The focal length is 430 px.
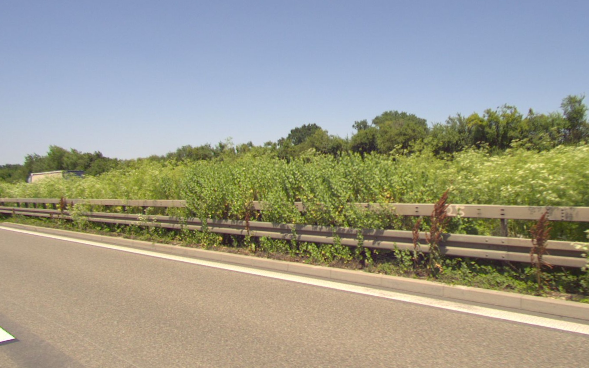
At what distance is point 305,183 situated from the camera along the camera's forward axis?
8.73 m

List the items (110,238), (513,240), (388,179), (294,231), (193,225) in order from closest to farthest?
(513,240), (388,179), (294,231), (193,225), (110,238)

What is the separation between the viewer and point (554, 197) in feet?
19.3

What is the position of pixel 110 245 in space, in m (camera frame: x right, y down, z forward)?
(-5.10, 1.67, 12.50)

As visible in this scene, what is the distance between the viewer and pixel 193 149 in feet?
203

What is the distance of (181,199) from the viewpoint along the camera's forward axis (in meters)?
11.8

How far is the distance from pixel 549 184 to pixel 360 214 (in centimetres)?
288

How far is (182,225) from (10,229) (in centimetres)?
1168

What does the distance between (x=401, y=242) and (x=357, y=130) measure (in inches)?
1320

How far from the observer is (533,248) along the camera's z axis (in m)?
5.50

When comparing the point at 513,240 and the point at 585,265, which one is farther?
the point at 513,240

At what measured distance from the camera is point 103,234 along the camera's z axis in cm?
1436

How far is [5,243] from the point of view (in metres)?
13.7

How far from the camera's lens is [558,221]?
18.9ft

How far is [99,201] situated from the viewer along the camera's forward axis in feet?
50.1

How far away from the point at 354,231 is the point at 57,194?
667 inches

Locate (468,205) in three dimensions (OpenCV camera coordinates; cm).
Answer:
(253, 31, 616)

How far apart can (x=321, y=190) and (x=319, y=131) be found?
1432 inches

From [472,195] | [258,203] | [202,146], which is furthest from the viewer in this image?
[202,146]

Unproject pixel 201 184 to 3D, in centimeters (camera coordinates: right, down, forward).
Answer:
(-225, 2, 1083)

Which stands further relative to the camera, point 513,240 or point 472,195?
point 472,195

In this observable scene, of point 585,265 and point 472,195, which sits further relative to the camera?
point 472,195

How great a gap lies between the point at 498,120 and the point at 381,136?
1130 cm
